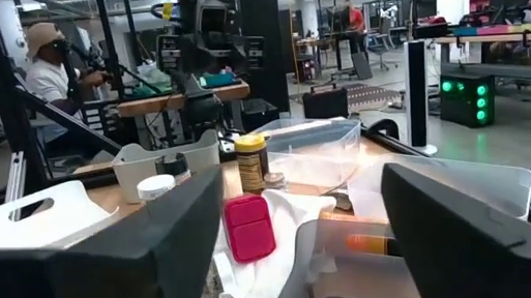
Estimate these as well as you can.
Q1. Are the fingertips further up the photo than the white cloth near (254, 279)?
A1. Yes

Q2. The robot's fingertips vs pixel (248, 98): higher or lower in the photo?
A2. Lower

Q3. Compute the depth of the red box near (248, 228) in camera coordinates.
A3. Roughly 359 mm

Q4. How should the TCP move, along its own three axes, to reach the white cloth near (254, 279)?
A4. Left by 28 mm; down by 209 mm; forward by 163 mm

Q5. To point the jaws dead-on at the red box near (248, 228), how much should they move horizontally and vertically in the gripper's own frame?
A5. Left by 35 mm; down by 176 mm

